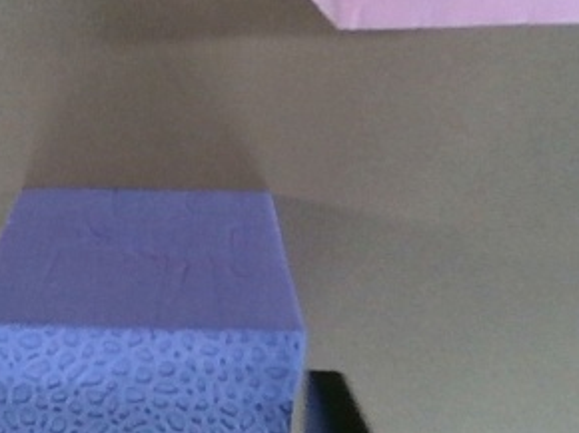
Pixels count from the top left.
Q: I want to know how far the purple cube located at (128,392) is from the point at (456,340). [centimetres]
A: 10.1
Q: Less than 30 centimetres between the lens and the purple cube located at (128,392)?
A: Yes.
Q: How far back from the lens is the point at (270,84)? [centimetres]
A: 17.4
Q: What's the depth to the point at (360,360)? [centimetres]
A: 20.9
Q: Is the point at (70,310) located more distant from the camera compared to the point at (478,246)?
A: No.
